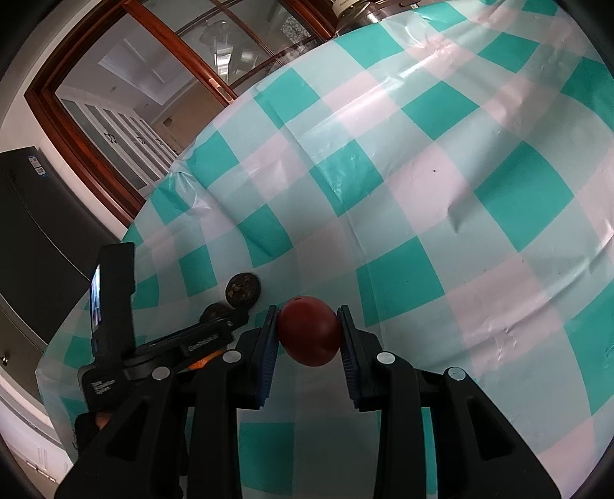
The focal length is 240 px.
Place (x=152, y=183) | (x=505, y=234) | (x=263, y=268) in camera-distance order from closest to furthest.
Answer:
(x=505, y=234), (x=263, y=268), (x=152, y=183)

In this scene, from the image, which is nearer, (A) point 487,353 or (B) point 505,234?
(A) point 487,353

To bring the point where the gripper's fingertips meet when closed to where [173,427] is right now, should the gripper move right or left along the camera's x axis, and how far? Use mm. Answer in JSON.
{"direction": "left", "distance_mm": 43}

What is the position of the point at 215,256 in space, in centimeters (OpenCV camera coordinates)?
(-11.8, 0.1, 28.5)

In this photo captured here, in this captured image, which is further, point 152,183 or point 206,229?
point 152,183

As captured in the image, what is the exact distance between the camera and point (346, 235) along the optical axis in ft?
0.688

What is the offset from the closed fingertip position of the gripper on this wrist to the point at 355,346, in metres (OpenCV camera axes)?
(0.018, -0.001, -0.041)

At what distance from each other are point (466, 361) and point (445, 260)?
71mm

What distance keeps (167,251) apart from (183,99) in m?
4.304

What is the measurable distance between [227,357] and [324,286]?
0.131 metres

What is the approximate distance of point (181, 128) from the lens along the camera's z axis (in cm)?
327.8

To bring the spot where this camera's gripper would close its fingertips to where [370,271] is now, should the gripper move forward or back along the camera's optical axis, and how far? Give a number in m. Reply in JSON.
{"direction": "forward", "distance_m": 0.048}

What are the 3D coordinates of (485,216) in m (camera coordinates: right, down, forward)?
(0.119, -0.026, 0.124)

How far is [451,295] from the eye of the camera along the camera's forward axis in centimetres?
12.2

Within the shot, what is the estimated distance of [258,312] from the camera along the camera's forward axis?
0.772 ft

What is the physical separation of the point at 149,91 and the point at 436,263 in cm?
419.1

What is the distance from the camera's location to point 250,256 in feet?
0.890

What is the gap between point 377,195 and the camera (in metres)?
0.195

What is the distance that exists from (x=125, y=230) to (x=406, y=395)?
1295 mm

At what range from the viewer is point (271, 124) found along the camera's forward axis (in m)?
0.221

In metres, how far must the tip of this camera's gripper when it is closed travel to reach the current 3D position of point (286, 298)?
0.095

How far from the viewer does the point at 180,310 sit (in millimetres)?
280

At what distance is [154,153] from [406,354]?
276.5 cm

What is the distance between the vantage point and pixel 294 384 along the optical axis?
14.9cm

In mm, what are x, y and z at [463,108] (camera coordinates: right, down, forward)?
(131, -125, 138)

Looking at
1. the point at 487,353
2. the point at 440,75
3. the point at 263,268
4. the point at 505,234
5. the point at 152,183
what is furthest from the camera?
the point at 152,183

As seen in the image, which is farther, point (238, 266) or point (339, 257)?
point (238, 266)
